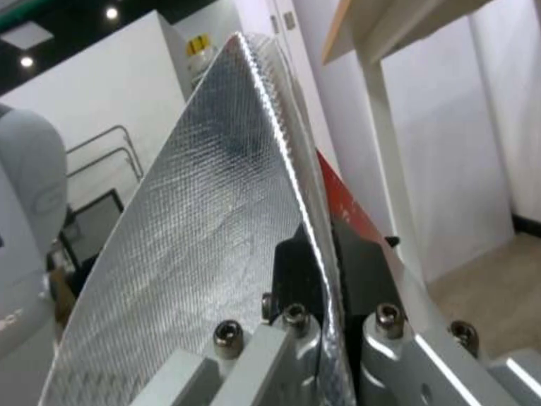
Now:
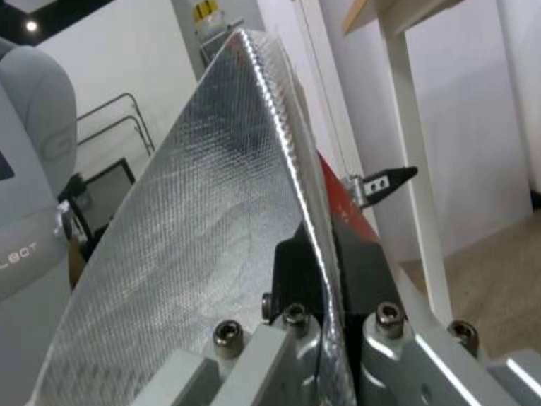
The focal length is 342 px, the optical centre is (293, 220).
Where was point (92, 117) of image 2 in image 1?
[83, 149]
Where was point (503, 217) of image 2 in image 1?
[486, 240]
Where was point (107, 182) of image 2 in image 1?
[97, 214]
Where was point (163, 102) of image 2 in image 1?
[155, 134]
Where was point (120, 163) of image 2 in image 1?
[110, 194]
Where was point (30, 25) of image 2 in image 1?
[25, 60]
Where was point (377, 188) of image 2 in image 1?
hidden
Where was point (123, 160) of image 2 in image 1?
[113, 191]
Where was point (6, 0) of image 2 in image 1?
[2, 37]
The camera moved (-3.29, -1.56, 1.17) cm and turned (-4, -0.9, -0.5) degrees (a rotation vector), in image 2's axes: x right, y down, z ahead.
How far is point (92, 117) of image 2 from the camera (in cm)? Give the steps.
Match in image 1: (83, 149)
Lens distortion: small, but non-square pixels can throw off triangulation
Estimated depth: about 279.0 cm
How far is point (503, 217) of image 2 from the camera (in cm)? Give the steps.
Match in image 1: (486, 240)
Lens distortion: small
Corrected for the turn = (486, 240) rotated by (4, 0.9, 0.5) degrees = (493, 218)
Parallax in x = 493 - 503 = -10 px
Pixels from centre = 493 - 293 = 200 px
Depth = (focal length * move right - pixels from centre * move ahead) / parallax = (342 * (-3.29) - 200 * 1.17) / (-10) = (-1125.18 - 234) / (-10) = -1359.18 / (-10) = 135.9 cm
